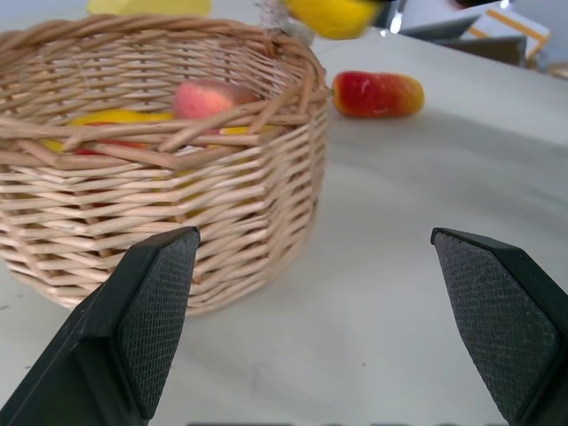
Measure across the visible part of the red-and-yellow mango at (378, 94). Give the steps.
True size ≈ 4.7 cm
Opposite edges: (378, 73), (378, 118)
Size in pixels = 118 - 73 = 45 px
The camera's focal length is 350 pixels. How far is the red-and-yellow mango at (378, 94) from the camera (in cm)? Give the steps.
Depth = focal length × true size / size in pixels = 350 × 4.7 / 45 = 36.6 cm
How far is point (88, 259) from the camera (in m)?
0.147
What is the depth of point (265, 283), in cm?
19.9
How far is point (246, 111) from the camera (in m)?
0.136
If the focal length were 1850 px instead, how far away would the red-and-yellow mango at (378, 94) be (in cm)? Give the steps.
Depth = focal length × true size / size in pixels = 1850 × 4.7 / 45 = 193.2 cm
